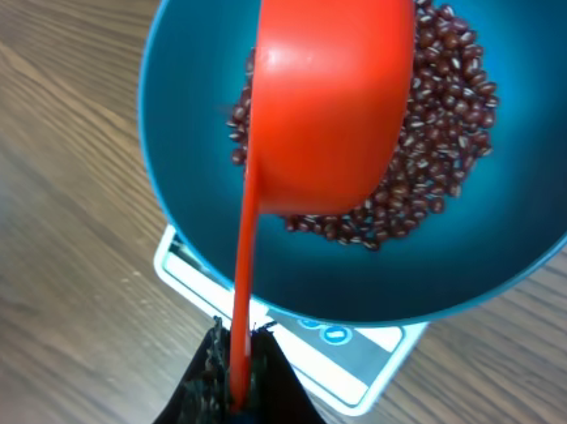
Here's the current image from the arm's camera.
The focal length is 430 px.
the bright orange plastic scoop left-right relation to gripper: right
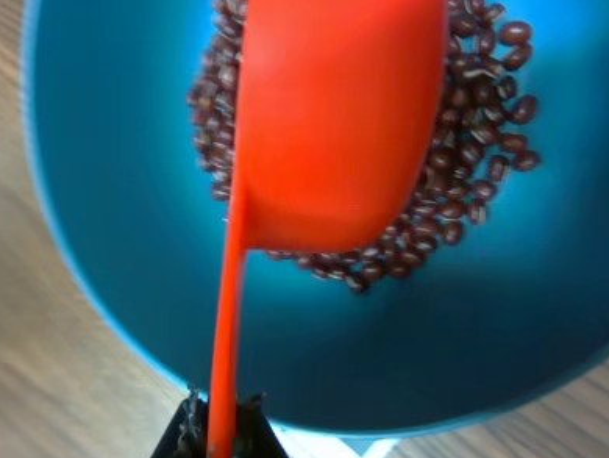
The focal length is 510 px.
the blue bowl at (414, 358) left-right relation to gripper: right
